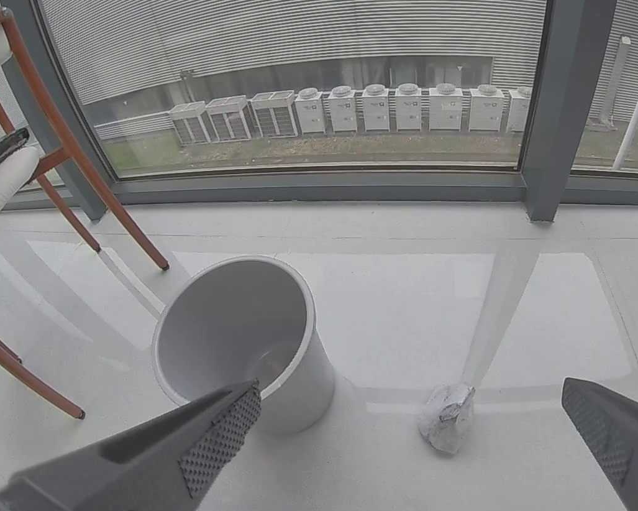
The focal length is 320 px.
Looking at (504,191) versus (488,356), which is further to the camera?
(504,191)

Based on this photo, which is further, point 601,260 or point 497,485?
point 601,260

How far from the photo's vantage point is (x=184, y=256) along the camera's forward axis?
2.878 ft

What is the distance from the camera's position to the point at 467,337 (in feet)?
1.802

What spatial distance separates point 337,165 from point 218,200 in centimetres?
37.8

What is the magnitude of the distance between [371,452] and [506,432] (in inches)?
8.67

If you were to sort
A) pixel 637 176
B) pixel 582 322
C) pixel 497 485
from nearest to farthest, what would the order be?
pixel 497 485 → pixel 582 322 → pixel 637 176

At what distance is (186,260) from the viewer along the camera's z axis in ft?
2.845

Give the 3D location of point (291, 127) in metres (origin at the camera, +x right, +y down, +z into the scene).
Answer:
(-0.083, -0.334, 0.832)

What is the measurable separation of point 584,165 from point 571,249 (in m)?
0.284

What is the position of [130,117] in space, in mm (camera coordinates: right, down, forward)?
(-604, -402, 927)

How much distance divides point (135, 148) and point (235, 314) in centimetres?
80.3

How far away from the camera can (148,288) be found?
2.728 ft

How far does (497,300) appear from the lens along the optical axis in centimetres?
57.5

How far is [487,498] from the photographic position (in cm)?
37.5

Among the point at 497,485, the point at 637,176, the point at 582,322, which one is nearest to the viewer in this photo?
the point at 497,485

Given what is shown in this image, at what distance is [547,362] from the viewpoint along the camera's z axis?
46.8 centimetres

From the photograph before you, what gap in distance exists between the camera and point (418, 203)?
0.810 meters

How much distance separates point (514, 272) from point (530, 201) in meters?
0.196

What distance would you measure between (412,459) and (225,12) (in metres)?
0.957

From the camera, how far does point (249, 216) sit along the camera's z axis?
36.54 inches

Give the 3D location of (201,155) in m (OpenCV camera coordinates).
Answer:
(-0.372, -0.297, 0.983)

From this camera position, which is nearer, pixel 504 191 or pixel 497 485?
pixel 497 485
